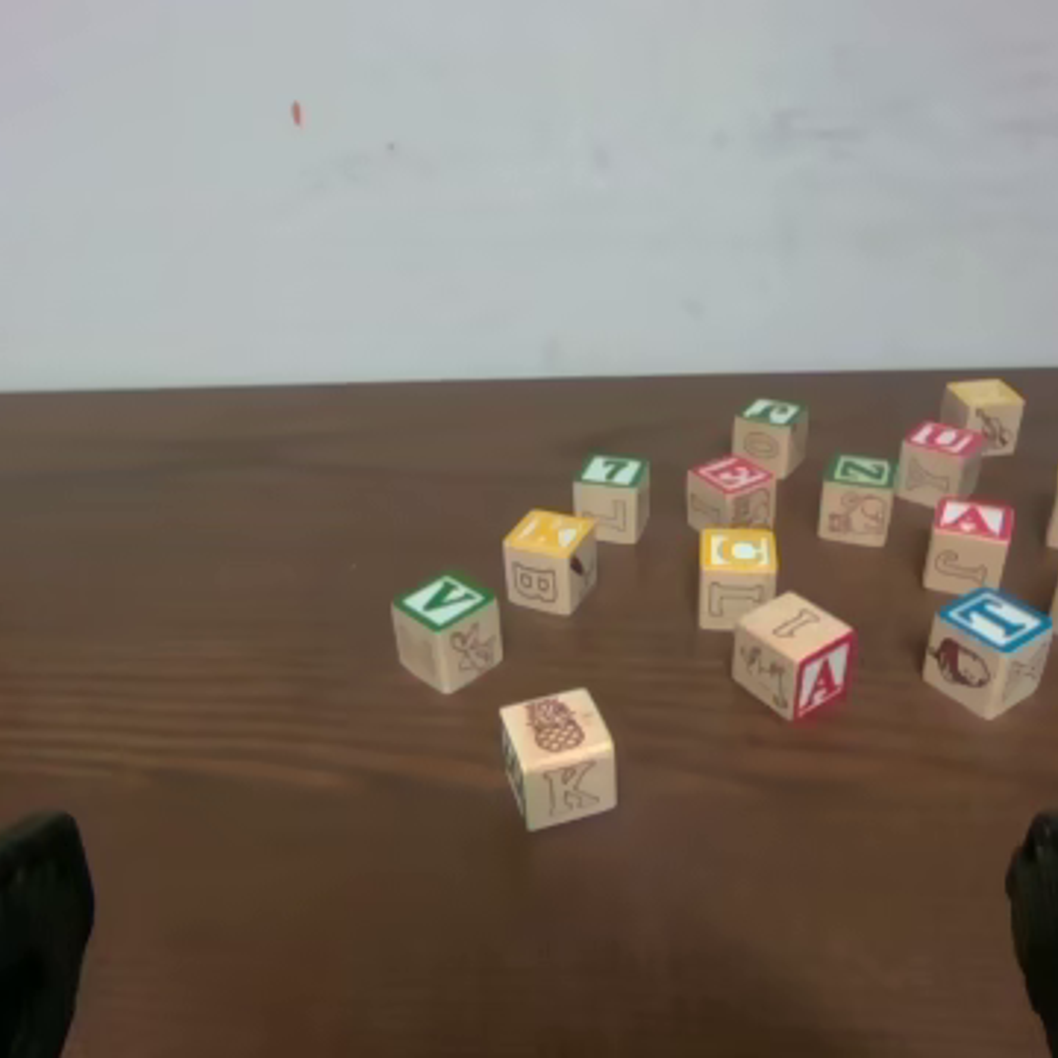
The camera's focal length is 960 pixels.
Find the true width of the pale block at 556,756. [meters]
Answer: About 0.033 m
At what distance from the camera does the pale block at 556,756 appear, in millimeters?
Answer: About 292 mm
